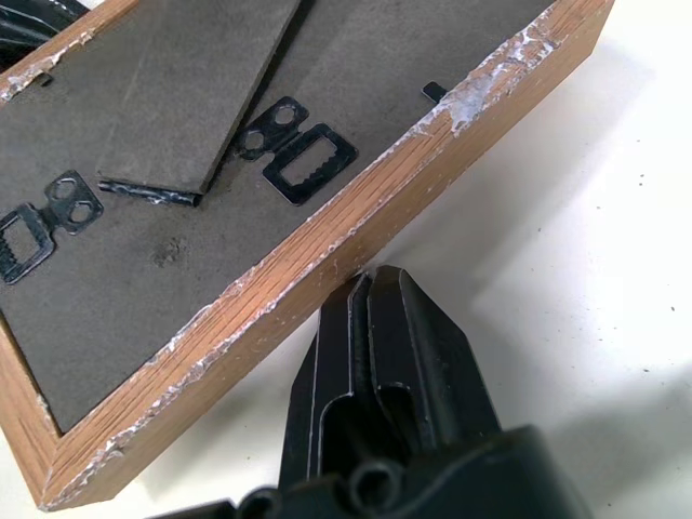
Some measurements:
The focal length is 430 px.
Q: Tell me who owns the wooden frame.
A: I can't tell from the photo who owns it.
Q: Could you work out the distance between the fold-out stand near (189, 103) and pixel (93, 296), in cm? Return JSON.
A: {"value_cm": 5.6}
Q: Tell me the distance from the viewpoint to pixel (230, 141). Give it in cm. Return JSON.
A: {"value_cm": 10.9}
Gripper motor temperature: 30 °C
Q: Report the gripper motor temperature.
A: 30 °C
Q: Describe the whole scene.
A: The back of a wooden picture frame with a dark grey backing board lies on a white surface, with black metal hangers and a stand flap on the board. The frame's edges are worn, with whitish residue along them. A black gripper reaches in from the bottom, close to the frame's edge.
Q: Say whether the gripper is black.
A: Yes, it's black.
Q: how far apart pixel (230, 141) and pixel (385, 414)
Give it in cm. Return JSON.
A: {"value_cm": 7.8}
